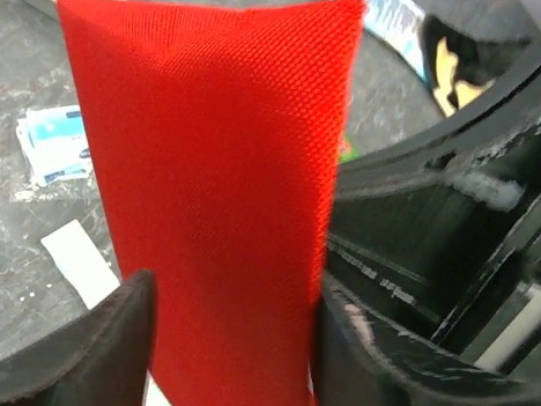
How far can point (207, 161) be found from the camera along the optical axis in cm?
13.0

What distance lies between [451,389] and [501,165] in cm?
7.4

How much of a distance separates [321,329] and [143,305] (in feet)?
0.14

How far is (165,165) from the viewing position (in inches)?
5.78

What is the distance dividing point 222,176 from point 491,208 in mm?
68

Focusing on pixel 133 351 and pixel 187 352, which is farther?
pixel 187 352

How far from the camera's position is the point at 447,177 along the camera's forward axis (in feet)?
0.42

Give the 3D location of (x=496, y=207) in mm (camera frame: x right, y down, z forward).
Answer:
(56, 1, 128)

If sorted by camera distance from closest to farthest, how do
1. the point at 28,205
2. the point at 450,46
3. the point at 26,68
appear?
the point at 28,205, the point at 26,68, the point at 450,46

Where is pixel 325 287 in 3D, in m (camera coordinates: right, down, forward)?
(0.013, 0.021, 0.122)

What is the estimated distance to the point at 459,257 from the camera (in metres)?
0.14

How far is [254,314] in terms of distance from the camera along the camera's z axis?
142 millimetres

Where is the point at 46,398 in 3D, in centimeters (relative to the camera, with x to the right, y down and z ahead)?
(-2.8, 2.5, 6.0)

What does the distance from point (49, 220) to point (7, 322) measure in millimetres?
82

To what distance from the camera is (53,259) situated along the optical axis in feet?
1.21

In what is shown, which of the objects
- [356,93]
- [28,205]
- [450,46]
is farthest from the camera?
[450,46]

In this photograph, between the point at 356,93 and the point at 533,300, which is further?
the point at 356,93

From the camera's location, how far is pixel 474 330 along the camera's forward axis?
12.7 cm

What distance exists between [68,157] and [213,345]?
10.79 inches

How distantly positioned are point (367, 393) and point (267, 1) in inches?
20.27

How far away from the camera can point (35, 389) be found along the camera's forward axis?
0.06m

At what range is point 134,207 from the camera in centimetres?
17.5

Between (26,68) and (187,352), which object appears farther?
(26,68)
